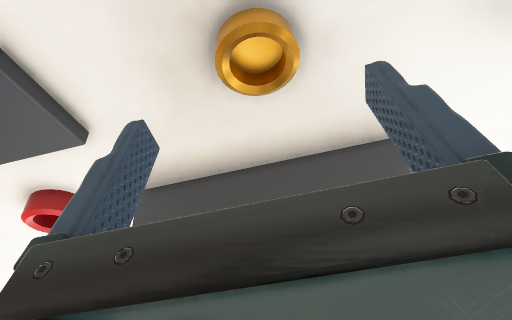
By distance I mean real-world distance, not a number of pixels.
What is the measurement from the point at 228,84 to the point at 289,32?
45 millimetres

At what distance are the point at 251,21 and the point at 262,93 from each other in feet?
0.144

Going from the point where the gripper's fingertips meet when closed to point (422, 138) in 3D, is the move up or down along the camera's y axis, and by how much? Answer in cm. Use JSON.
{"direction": "down", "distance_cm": 1.9}

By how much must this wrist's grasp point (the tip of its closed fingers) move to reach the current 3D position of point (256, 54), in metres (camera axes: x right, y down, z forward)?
(0.002, -0.037, 0.025)

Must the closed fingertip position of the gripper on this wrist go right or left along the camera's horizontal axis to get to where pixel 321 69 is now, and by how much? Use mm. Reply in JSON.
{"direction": "right", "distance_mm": 44}

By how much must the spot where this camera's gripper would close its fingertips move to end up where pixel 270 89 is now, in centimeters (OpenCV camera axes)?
(1.0, -1.7, 2.9)

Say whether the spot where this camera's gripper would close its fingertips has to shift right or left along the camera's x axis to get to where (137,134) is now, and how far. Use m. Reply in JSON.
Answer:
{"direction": "left", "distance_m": 0.056}

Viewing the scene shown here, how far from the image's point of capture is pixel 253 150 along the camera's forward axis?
252 mm

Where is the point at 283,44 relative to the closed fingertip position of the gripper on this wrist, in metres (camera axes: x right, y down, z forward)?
(0.016, -0.036, 0.006)

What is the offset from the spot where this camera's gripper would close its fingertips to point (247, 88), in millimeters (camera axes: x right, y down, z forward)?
(-4, -18, 28)

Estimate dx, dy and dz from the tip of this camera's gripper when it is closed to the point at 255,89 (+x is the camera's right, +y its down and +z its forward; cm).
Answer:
(0.1, -1.7, 2.9)

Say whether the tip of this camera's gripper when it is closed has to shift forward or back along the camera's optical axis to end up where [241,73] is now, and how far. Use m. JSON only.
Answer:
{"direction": "forward", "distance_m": 0.031}

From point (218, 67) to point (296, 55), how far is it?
0.143 feet

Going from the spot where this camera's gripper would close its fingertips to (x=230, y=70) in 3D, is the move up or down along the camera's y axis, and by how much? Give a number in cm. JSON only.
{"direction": "up", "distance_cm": 2.6}

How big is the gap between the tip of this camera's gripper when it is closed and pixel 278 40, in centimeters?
4.0

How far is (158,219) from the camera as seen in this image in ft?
0.854

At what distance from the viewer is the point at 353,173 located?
9.51 inches

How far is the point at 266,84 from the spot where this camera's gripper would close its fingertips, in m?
0.036

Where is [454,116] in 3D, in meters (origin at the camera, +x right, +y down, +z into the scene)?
(0.062, -0.014, 0.093)

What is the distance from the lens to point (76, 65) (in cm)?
17.4
